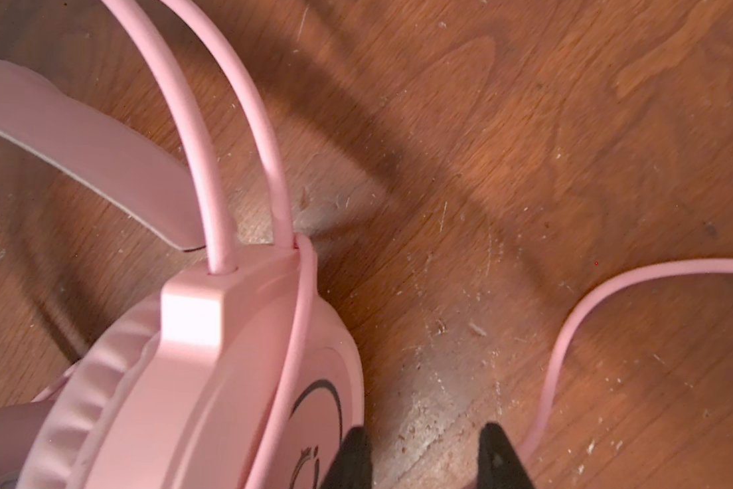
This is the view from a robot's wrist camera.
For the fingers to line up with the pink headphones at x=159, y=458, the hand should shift 4.6 cm to the left.
